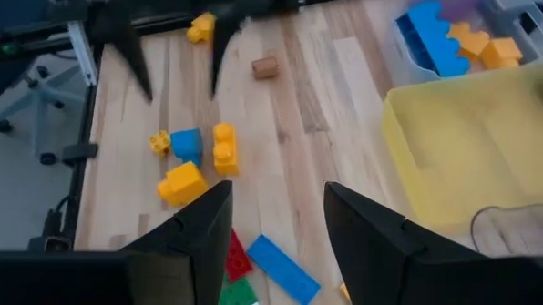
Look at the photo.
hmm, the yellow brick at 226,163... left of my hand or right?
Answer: Left
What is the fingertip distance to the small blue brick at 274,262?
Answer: 299 mm
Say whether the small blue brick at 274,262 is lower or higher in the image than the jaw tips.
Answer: Lower
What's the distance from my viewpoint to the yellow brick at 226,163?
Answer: 417 mm
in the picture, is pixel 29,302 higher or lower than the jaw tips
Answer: Lower
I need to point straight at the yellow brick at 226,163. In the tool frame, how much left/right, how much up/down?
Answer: Left 47 mm, down 119 mm
